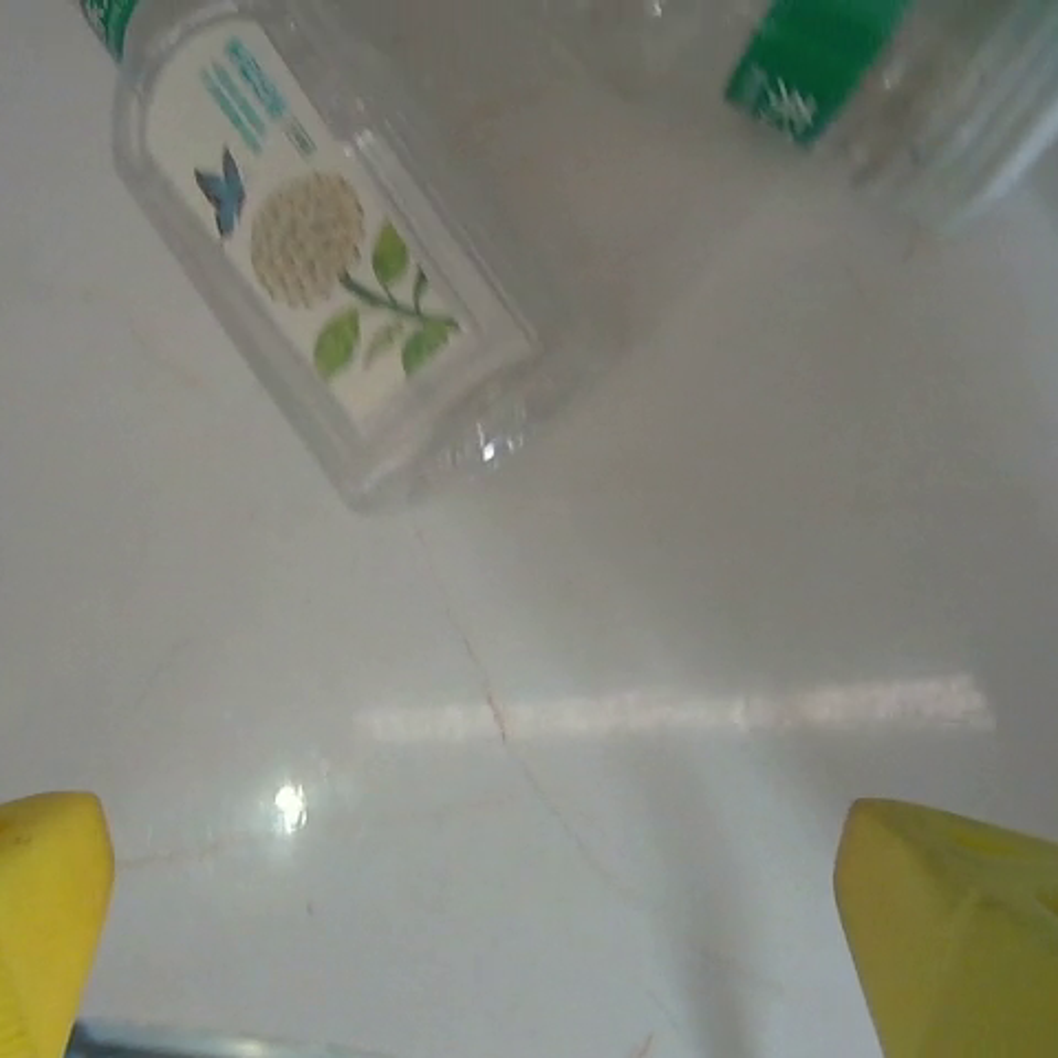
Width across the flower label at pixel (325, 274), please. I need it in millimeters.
31
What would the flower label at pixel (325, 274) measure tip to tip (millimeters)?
76
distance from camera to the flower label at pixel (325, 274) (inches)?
6.1
